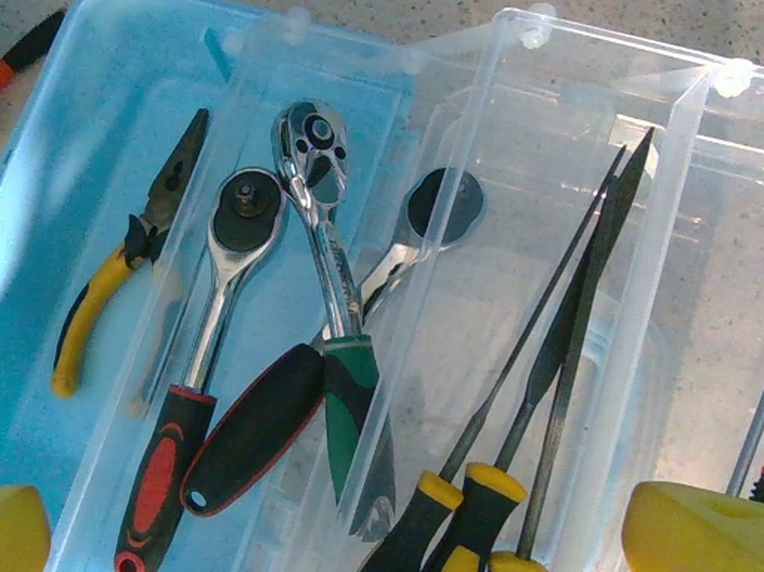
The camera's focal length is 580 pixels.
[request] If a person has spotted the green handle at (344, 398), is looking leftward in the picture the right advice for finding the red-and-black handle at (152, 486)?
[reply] yes
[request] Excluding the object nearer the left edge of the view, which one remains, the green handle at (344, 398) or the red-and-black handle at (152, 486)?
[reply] the green handle
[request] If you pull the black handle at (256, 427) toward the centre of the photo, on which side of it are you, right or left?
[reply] right
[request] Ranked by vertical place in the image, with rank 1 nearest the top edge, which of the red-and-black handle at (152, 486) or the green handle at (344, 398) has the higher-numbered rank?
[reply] the red-and-black handle
